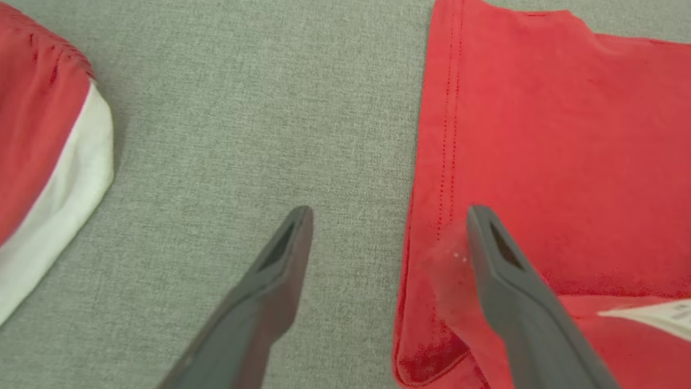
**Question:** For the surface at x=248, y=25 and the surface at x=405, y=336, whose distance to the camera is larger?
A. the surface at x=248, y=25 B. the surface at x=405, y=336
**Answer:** A

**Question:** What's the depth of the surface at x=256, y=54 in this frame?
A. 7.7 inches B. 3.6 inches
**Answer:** A

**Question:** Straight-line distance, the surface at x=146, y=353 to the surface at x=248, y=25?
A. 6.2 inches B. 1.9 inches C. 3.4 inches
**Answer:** A

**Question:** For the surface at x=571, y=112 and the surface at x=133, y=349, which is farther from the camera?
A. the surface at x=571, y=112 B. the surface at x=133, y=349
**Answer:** A

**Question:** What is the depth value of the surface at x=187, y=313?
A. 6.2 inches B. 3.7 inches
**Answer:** A

